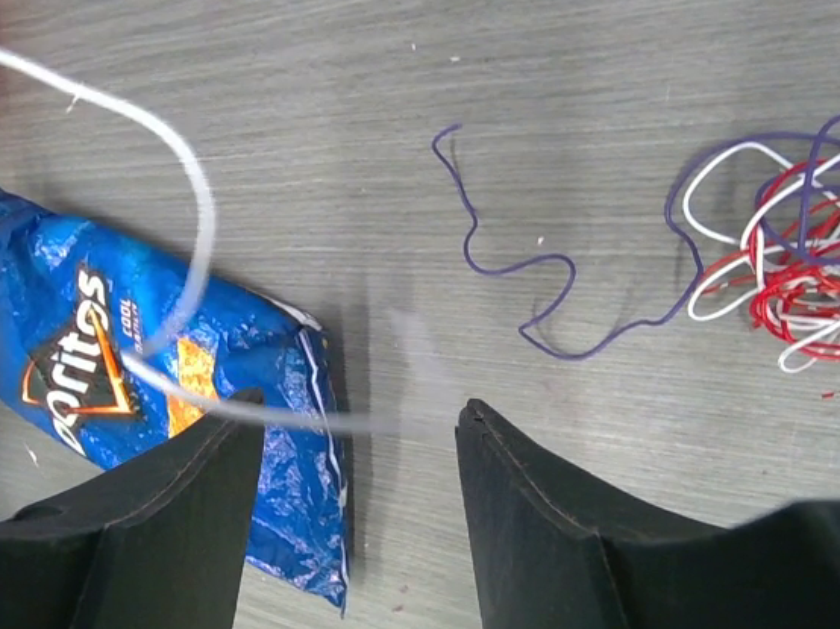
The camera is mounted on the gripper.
If the left half of the photo were blacked out, could you still see the part of the blue chip bag at pixel (82, 290)?
Answer:
no
Compared with panning left, does panning the camera right carry more or less chance of the blue chip bag at pixel (82, 290) blocking the middle of the view?
Answer:
less
